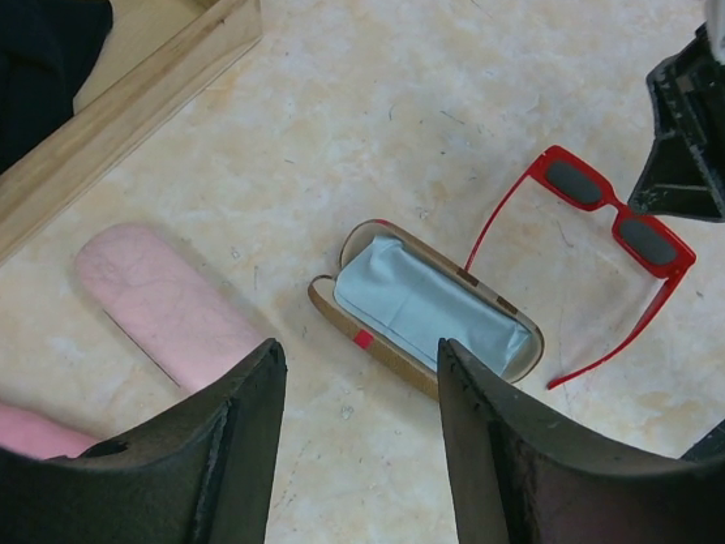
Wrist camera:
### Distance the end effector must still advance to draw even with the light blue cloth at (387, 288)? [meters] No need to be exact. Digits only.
0.16

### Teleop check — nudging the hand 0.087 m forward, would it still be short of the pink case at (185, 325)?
Yes

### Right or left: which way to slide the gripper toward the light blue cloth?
right

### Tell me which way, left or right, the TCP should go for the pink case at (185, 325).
left

